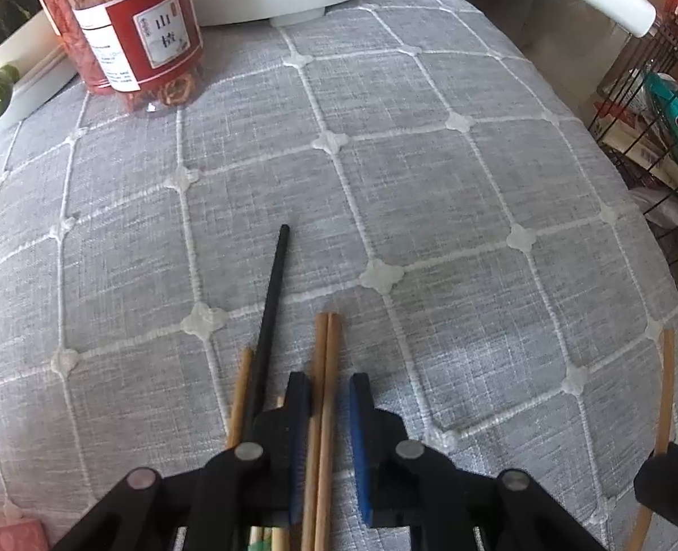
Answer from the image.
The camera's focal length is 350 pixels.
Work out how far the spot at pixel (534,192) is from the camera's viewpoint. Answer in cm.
15.6
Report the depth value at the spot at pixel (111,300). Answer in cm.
12.8
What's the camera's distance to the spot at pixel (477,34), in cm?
20.8
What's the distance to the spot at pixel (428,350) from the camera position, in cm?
12.8
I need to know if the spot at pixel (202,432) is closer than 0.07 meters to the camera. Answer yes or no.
No
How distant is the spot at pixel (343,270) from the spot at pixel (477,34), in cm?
22.5
